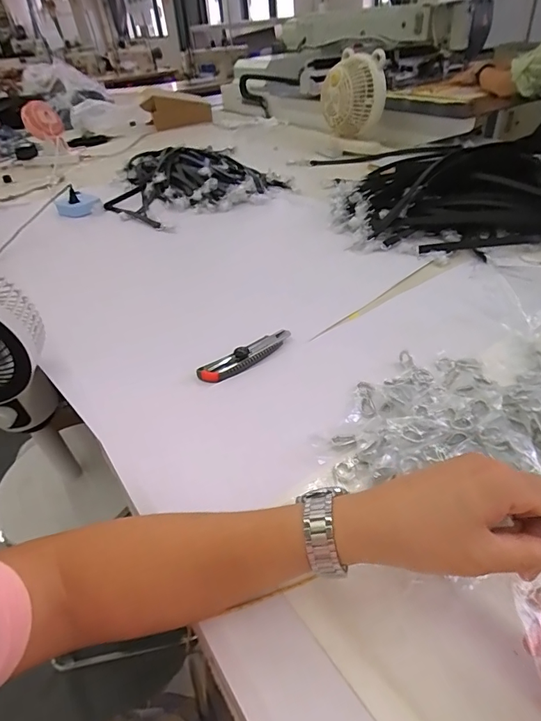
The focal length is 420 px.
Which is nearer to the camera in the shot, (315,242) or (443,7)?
(315,242)

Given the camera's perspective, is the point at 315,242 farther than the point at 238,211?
No

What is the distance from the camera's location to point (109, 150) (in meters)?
1.73

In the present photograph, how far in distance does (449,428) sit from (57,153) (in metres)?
1.84

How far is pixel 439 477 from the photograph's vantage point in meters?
0.28

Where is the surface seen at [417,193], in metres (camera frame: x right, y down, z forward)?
(0.304, -0.344, 0.870)

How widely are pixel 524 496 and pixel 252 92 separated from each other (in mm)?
2127

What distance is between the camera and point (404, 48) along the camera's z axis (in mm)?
1609

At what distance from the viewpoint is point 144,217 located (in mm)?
1096

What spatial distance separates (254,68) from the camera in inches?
78.02

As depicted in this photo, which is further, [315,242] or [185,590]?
[315,242]

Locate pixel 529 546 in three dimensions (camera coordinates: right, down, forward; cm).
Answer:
(16.9, 12.1, 27.4)

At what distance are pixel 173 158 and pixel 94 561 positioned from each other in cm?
127.7

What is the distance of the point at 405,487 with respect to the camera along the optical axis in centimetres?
28.8

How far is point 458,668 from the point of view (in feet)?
0.98

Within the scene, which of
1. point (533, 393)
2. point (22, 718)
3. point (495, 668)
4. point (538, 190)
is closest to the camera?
point (495, 668)

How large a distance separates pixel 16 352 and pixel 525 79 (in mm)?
1520

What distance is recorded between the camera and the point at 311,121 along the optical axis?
155.5cm

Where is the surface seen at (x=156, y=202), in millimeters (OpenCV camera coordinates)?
(-328, -455, 1212)

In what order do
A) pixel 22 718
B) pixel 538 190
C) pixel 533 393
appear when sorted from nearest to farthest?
pixel 533 393 < pixel 538 190 < pixel 22 718

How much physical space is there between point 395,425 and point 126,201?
106.7 centimetres

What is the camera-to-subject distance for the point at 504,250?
0.78 meters

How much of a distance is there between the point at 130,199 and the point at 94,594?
1.13 meters
